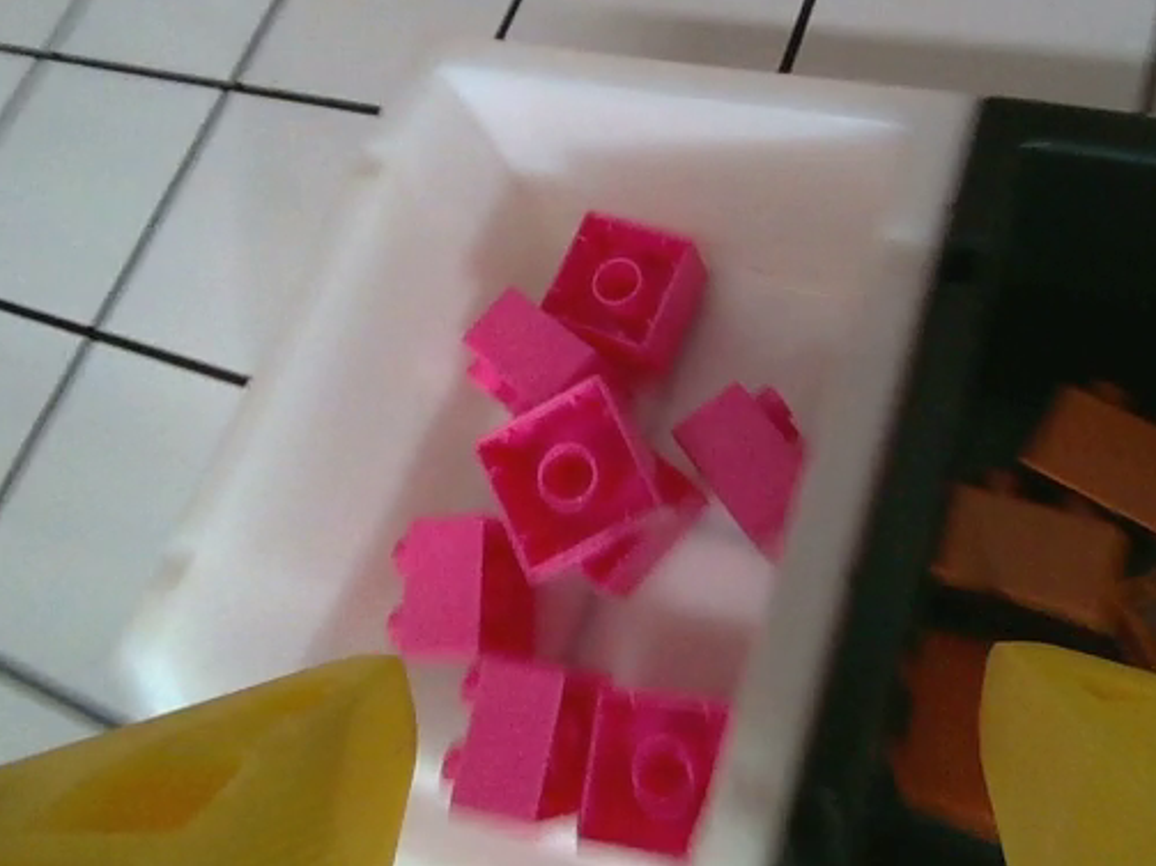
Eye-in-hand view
the pink brick seen at (467, 607) camera depth (centimeters) = 19.8
the pink brick seen at (467, 607) span across (centimeters) = 2.8
viewer distance to the white tray (centimeters) = 18.6
